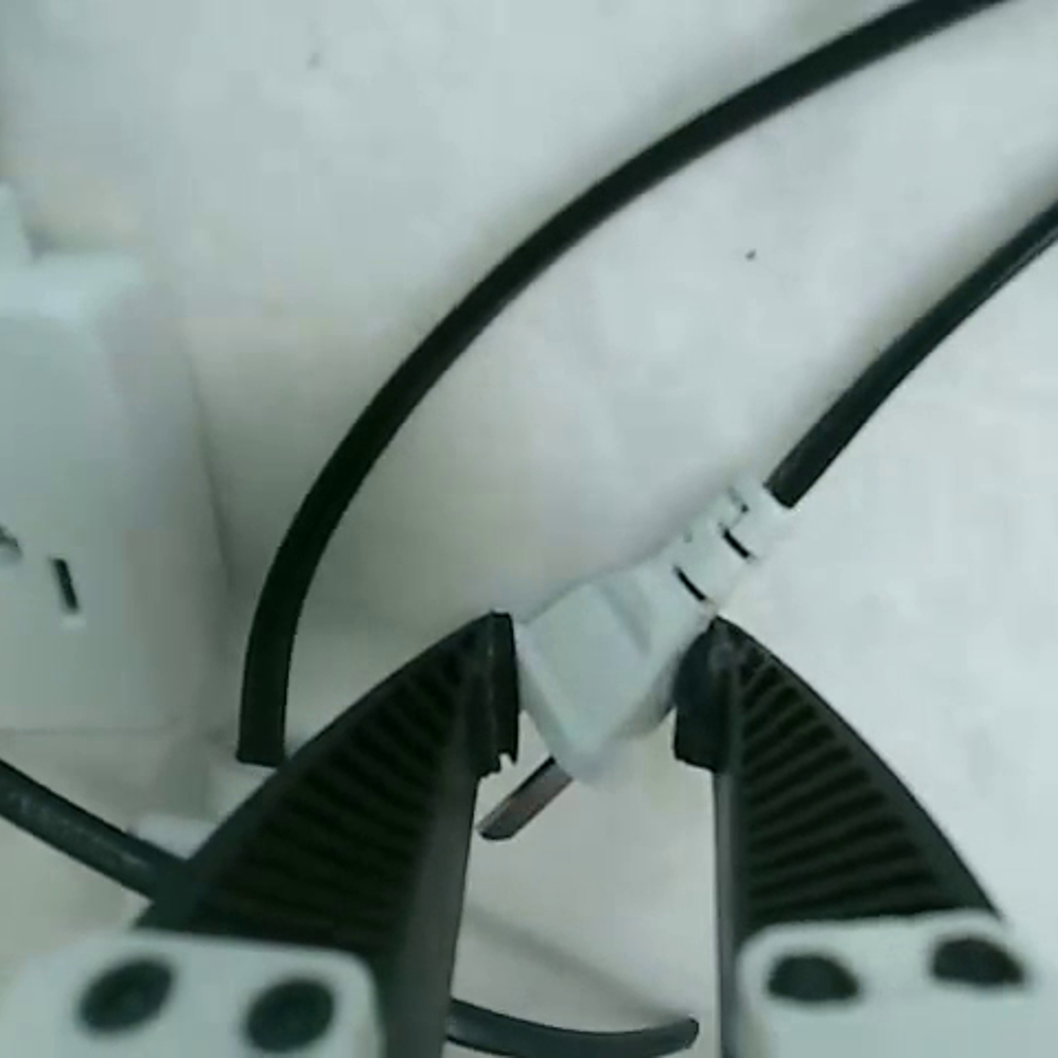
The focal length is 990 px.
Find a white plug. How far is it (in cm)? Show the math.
Location: (598, 655)
Endpoints: (533, 721), (779, 506)
Apparent size = √((779 − 533)² + (721 − 506)²) = 327 px
Real size ≈ 4.2 cm
Depth = focal length × real size / apparent size = 990 × 4.2 / 327 = 12.7 cm
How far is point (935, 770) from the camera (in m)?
0.14
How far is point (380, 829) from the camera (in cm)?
9.4
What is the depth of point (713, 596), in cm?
12.4
